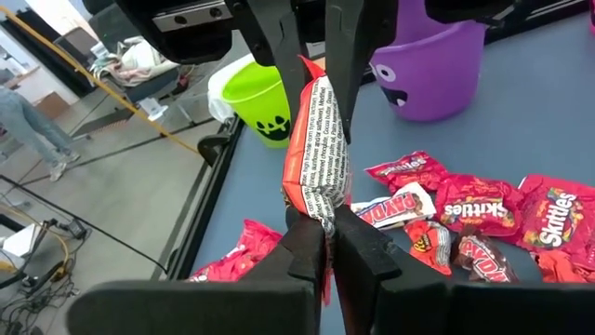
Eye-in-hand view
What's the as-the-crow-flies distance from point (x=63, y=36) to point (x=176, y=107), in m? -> That's roughly 1.59 metres.
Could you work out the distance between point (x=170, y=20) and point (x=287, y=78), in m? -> Just about 0.08 metres.
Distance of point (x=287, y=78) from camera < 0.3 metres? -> Yes.
